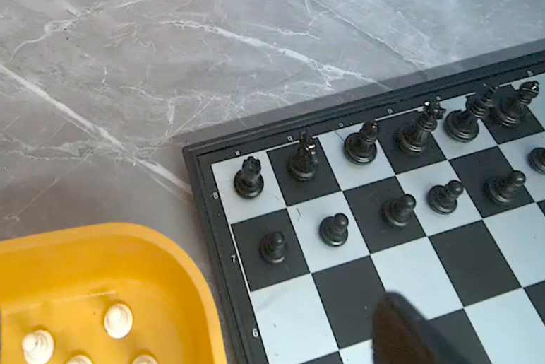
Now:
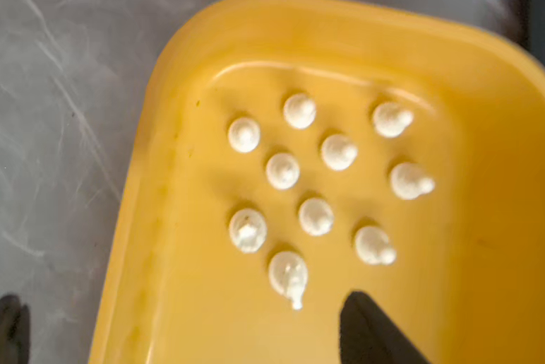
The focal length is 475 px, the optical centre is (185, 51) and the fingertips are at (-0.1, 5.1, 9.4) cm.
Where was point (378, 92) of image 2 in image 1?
[104, 299]
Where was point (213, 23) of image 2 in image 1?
out of view
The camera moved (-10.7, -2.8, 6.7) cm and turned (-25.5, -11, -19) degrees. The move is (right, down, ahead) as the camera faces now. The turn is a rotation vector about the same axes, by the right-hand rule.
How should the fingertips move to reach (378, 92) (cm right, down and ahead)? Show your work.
Match in image 1: (104, 299)
Lens distortion: small
Without the rotation = (104, 299) rotated by (25.5, 11, 19) degrees = (165, 49)
Parallax in x = 165 - 378 = -213 px
Pixels from centre = 165 - 185 = -20 px
Depth = (focal length * move right - pixels from centre * move ahead) / parallax = (475 * (-10.7) - (-20) * 6.7) / (-213) = (-5082.5 - (-134)) / (-213) = -4948.5 / (-213) = 23.2 cm
Right of the camera = (x - centre x) * depth / focal length = (378 - 185) * 23.2 / 475 = 9.4 cm
Down from the camera = (y - centre y) * depth / focal length = (92 - 51) * 23.2 / 475 = 2.0 cm
From the fingertips = (right, down, depth) - fingertips = (9.4, 2.0, 23.2) - (-0.1, 5.1, 9.4) = (9.5, -3.1, 13.8) cm
Between the fingers? no
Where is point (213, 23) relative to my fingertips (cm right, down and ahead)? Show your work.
Match in image 1: out of view, so can't triangulate
Estimated depth: about 19.3 cm
Right of the camera = (x - centre x) * depth / focal length = (213 - 185) * 19.3 / 475 = 1.1 cm
Down from the camera = (y - centre y) * depth / focal length = (23 - 51) * 19.3 / 475 = -1.1 cm
From the fingertips = (right, down, depth) - fingertips = (1.1, -1.1, 19.3) - (-0.1, 5.1, 9.4) = (1.2, -6.2, 9.9) cm
Between the fingers? no
